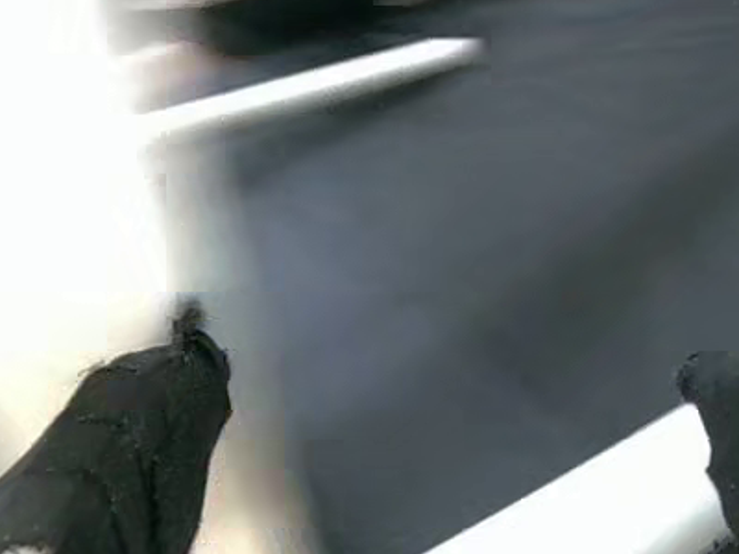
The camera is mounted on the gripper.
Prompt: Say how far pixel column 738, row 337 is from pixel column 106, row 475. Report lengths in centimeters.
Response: approx 29 centimeters

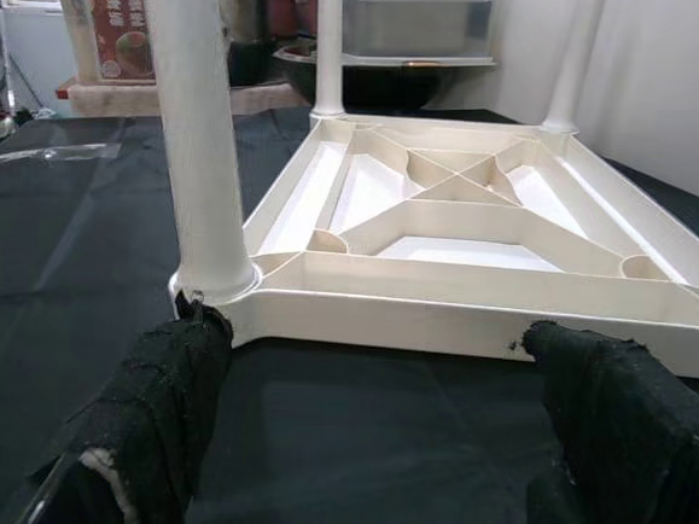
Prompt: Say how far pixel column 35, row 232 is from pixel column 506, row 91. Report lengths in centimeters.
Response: approx 74 centimeters

